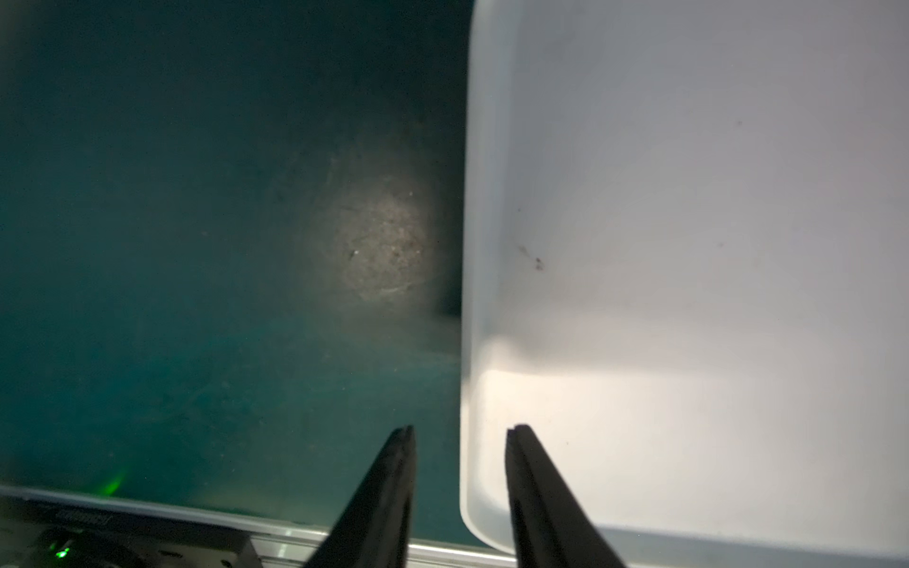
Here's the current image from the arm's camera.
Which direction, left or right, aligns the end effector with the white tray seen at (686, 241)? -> right
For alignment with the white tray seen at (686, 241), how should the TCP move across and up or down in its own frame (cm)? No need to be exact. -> right by 6 cm, then up by 6 cm
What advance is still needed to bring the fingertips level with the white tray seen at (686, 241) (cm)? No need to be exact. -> approx. 2 cm
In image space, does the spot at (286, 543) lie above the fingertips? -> no
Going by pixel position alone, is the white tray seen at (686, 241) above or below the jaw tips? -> above
